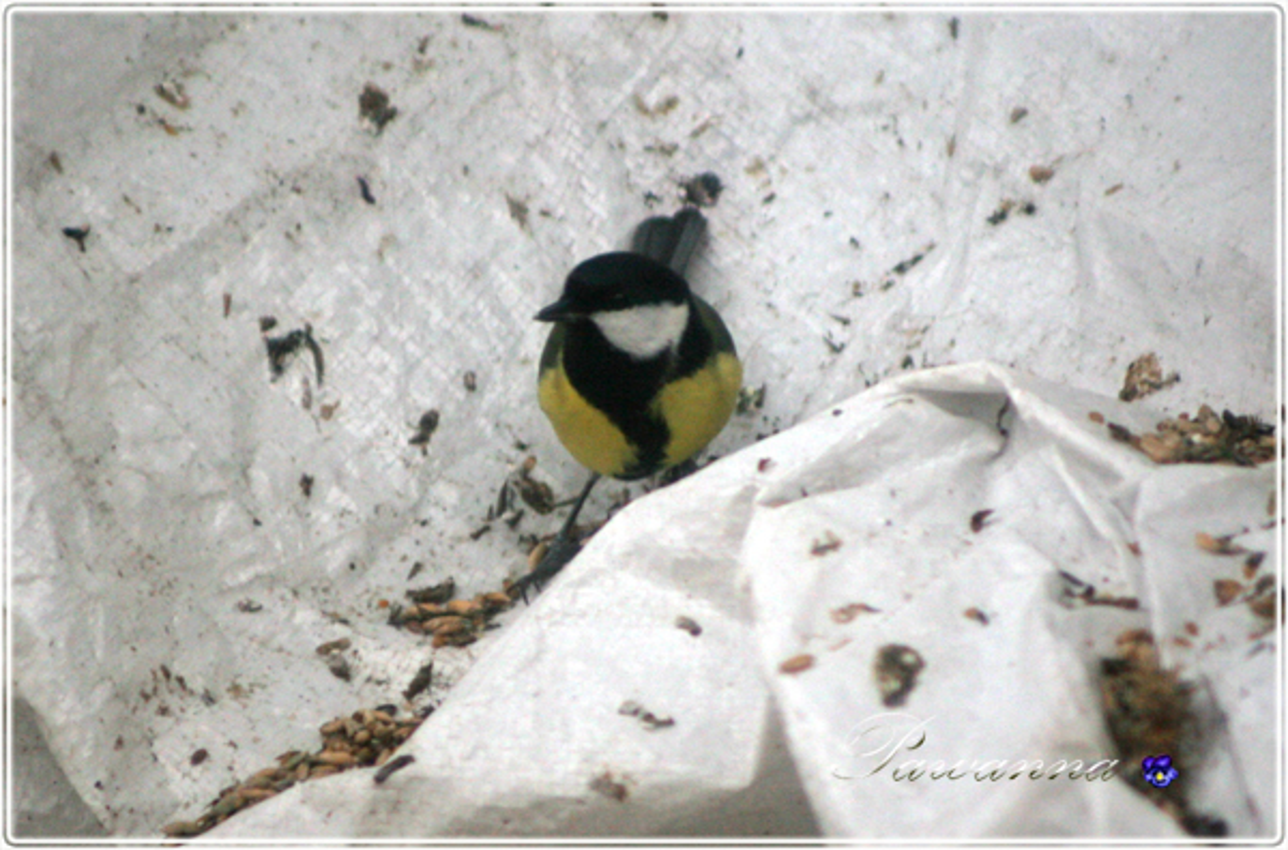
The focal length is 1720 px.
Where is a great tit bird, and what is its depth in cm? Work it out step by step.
Location: (634, 363)
Opposite edges: (548, 578), (677, 213)
Span in pixels = sqrt((677 - 548)^2 + (578 - 213)^2) = 387 px
Real span: about 12.0 cm
Distance from the camera = focal length * real span / span in pixels = 1720 * 12.0 / 387 = 53.3 cm
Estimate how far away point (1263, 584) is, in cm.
37.7
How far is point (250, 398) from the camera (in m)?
0.543
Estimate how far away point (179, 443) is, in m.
0.522
